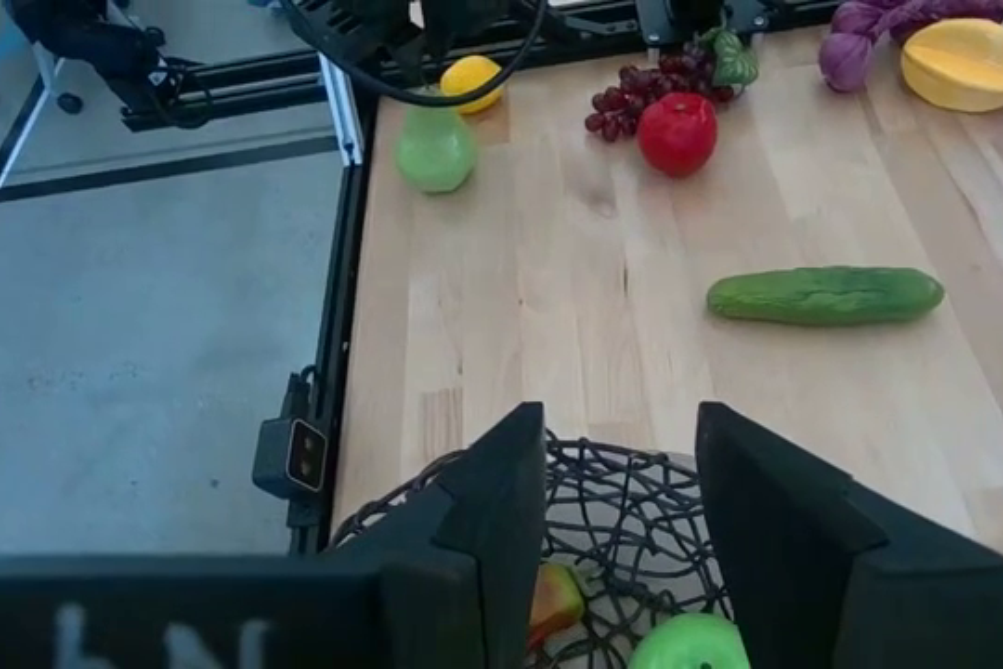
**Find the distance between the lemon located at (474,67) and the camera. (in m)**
The camera is separated from the lemon located at (474,67) by 0.592 meters.

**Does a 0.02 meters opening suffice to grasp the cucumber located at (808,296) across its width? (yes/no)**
no

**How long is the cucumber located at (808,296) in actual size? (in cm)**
In real life, the cucumber located at (808,296) is about 16.5 centimeters long.

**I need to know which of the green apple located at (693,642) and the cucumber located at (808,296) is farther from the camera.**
In terms of distance to the camera, between the green apple located at (693,642) and the cucumber located at (808,296) the larger belongs to the cucumber.

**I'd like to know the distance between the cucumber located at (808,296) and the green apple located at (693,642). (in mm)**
The cucumber located at (808,296) and the green apple located at (693,642) sit about 254 millimeters from each other.

